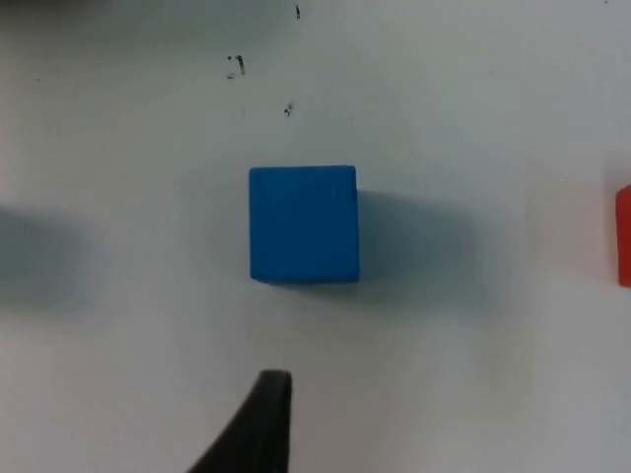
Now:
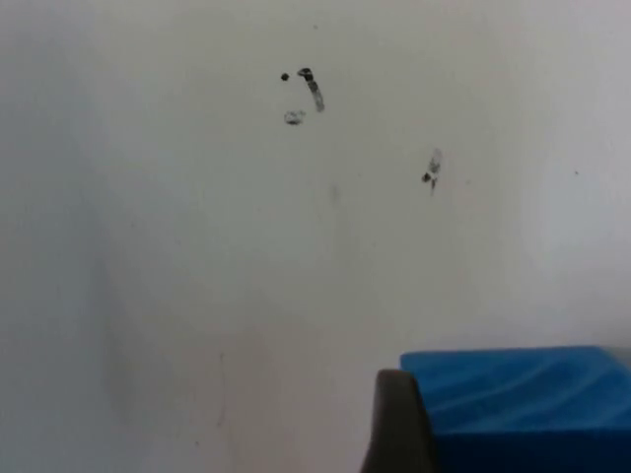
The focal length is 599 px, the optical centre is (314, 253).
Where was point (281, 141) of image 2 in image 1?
[222, 87]
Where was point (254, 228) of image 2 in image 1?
[202, 125]
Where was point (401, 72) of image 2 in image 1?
[282, 65]
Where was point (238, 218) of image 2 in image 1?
[195, 119]
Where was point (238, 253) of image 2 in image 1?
[191, 136]
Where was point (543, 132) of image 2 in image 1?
[341, 100]
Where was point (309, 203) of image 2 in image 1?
[230, 117]
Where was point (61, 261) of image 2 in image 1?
[103, 129]
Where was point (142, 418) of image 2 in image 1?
[126, 212]
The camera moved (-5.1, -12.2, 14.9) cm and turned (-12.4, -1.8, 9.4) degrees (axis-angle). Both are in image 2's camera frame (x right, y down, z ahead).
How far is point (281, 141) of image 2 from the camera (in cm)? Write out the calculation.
Same point in image 1: (222, 87)
Lens distortion: small
Without the rotation = (222, 87) rotated by (12.4, 1.8, -9.4) degrees = (195, -44)
Parallax in y = -44 - 141 = -185 px
Pixels from centre = -44 - 253 = -297 px
Depth = (focal length * move down - pixels from centre * move ahead) / parallax = (599 * (-12.2) - (-297) * 14.9) / (-185) = (-7307.8 - (-4425.3)) / (-185) = -2882.5 / (-185) = 15.6 cm
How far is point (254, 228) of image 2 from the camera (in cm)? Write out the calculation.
Same point in image 1: (202, 125)
Lens distortion: small
Without the rotation = (202, 125) rotated by (12.4, 1.8, -9.4) degrees = (183, 3)
Parallax in y = 3 - 228 = -225 px
Pixels from centre = 3 - 253 = -250 px
Depth = (focal length * move down - pixels from centre * move ahead) / parallax = (599 * (-12.2) - (-250) * 14.9) / (-225) = (-7307.8 - (-3725)) / (-225) = -3582.8 / (-225) = 15.9 cm
